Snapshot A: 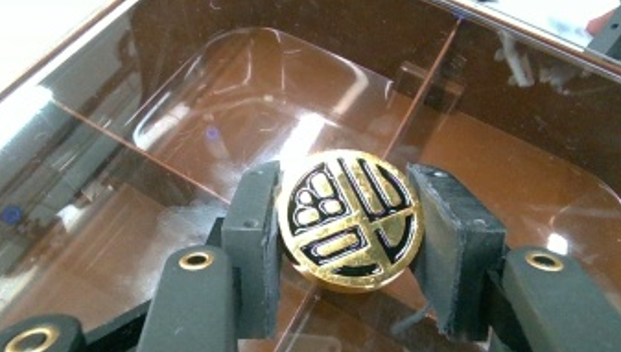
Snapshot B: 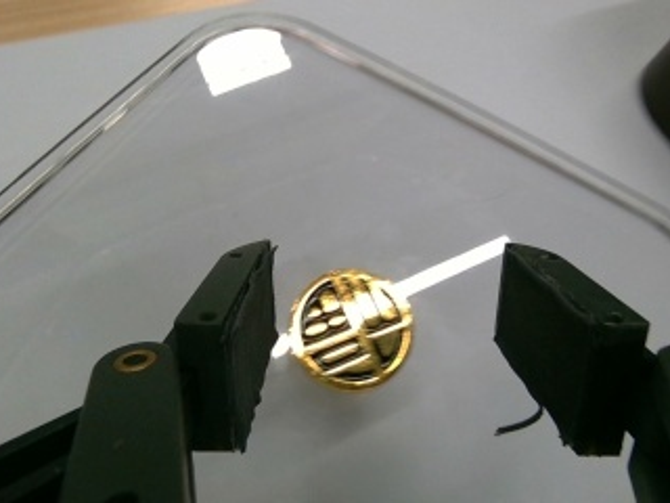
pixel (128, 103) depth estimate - 0.187 m
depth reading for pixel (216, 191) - 0.173 m
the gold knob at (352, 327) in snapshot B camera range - 0.129 m
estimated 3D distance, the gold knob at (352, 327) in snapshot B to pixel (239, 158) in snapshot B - 0.089 m
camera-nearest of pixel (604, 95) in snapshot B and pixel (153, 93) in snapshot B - Pixel (153, 93) in snapshot B
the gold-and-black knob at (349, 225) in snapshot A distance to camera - 0.090 m
